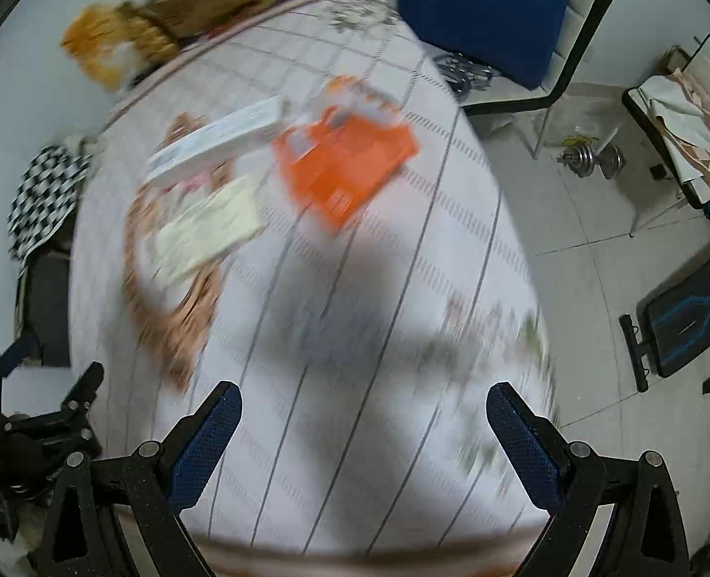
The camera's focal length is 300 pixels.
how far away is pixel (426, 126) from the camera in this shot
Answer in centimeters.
27.3
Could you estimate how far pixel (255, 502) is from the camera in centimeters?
22.5
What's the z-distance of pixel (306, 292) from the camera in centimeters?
25.4
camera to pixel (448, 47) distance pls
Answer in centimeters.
58.8
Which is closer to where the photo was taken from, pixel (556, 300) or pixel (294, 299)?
pixel (294, 299)
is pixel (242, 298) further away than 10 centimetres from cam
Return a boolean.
True
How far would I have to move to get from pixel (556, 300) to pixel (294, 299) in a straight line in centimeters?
91.8
